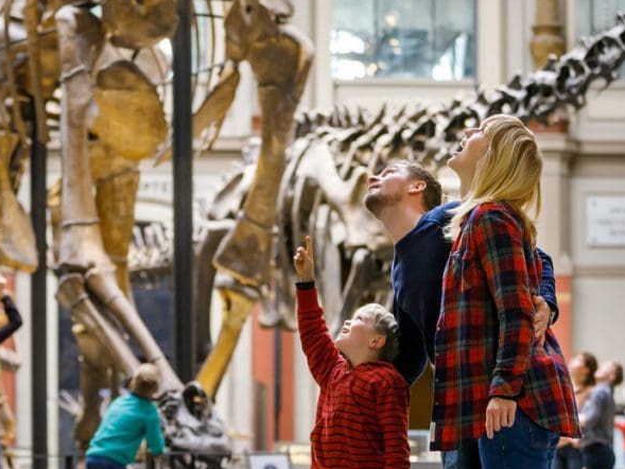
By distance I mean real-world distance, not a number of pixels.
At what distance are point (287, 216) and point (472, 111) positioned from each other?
1.65 m

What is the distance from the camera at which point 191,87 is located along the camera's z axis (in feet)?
36.1

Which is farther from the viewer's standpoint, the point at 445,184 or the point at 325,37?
the point at 325,37

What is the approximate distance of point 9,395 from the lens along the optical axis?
24099 mm

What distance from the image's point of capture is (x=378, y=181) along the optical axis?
5.85 metres

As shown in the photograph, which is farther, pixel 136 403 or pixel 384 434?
pixel 136 403

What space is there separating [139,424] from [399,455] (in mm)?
3979

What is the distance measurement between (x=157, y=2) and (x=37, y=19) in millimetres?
1376

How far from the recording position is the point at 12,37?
41.6 ft

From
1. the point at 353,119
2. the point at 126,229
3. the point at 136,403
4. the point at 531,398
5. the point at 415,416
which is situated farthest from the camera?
the point at 353,119

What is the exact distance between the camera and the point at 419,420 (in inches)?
277

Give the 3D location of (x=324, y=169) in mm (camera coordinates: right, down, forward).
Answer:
(81, -455, 13365)

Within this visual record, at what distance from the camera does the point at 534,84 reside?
13.0 m

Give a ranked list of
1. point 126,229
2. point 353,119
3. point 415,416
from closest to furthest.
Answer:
point 415,416
point 126,229
point 353,119

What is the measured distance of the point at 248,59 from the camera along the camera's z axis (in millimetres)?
11403

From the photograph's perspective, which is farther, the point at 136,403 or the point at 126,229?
the point at 126,229

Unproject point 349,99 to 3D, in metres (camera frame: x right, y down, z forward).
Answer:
(0.49, -1.80, 25.55)

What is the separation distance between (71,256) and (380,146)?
316cm

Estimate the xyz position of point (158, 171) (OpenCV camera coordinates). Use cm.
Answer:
(-198, -81, 2459)

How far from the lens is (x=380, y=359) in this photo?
19.9ft

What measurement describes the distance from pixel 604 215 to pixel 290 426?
4966mm

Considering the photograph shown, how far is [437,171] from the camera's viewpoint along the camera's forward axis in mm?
14319

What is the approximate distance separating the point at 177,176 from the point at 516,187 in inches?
226
